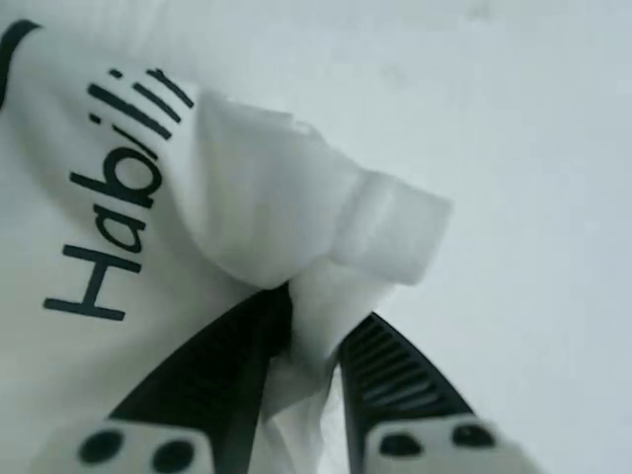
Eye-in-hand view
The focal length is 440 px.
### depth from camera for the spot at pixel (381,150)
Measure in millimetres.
166 millimetres

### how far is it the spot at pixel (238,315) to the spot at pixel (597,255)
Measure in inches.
6.9 inches

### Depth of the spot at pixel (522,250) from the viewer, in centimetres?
19.3 centimetres

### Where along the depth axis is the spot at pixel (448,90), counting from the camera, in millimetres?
178 millimetres

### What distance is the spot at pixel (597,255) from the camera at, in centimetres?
20.8 centimetres

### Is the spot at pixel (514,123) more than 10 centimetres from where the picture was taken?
yes

